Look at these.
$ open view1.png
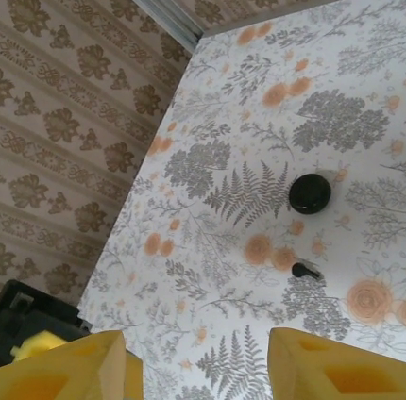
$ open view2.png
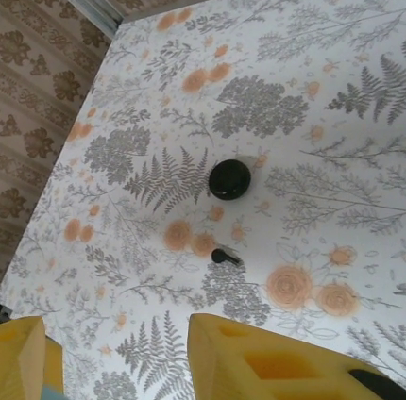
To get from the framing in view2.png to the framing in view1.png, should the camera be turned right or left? Left
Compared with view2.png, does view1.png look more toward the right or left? Left
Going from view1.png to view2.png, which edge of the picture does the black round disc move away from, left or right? Right
